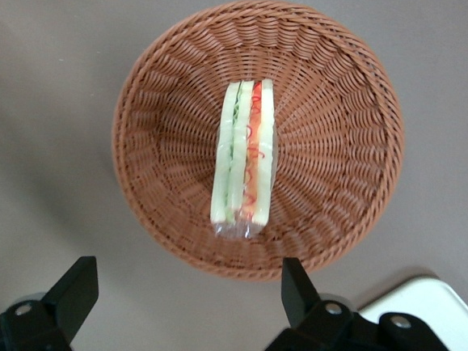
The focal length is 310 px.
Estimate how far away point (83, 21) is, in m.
0.35
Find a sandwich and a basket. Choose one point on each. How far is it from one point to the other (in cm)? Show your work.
Sandwich: pixel (244, 157), depth ≈ 27.6 cm
Basket: pixel (157, 124), depth ≈ 36.5 cm
Difference across the image ≈ 10.1 cm
Depth difference = 36.5 − 27.6 = 8.9 cm
Straight-line distance = √(difference across the image² + depth difference²) = √(10.1² + 8.9²) = 13.5 cm
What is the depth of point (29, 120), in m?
0.40
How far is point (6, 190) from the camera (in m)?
0.43
